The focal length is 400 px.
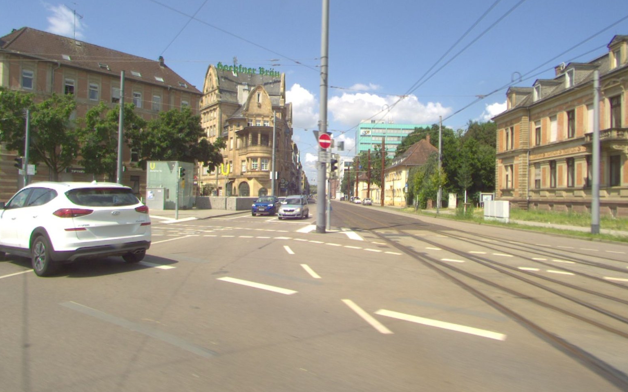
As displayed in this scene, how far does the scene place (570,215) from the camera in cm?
3040

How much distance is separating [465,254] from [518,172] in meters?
36.1

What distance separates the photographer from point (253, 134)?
7157cm

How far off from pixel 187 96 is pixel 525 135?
44.0 meters

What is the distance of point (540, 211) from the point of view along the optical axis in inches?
1361

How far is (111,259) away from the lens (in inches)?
334

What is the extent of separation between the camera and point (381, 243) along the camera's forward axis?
13.5 meters

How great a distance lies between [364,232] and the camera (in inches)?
670

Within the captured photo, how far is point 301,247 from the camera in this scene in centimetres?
1110

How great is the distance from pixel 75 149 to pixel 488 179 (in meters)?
51.7

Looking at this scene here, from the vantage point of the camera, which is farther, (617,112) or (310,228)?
(617,112)

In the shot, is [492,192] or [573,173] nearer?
[573,173]

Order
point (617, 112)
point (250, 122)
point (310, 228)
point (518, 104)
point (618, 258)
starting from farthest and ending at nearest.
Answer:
point (250, 122) > point (518, 104) > point (617, 112) > point (310, 228) > point (618, 258)

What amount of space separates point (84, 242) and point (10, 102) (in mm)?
37824

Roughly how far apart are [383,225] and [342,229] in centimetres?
498

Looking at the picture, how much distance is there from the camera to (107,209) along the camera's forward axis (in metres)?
7.00

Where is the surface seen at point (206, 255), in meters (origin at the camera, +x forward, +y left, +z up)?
(9.15, 2.42, -1.29)

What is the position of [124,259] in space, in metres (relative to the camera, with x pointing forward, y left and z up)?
(8.44, 3.94, -1.27)

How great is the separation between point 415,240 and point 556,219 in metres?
20.4

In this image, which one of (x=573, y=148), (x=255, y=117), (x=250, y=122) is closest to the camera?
(x=573, y=148)

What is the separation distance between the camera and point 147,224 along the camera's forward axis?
7.63 m

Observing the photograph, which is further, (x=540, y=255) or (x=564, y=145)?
(x=564, y=145)

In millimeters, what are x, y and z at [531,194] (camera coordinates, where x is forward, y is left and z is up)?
(41341, -22555, 164)
